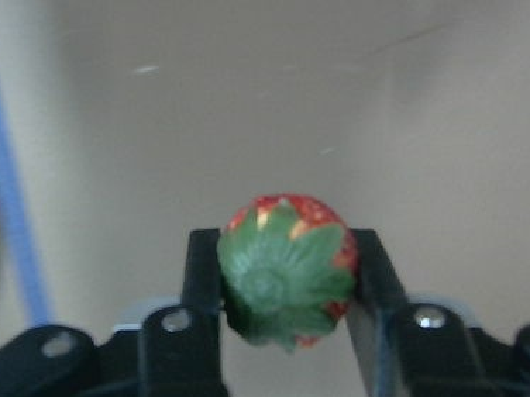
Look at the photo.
The estimated width of the strawberry near <288, 254> is 2.6cm.
The distance between the lens and the strawberry near <288, 254> is 12.6cm.
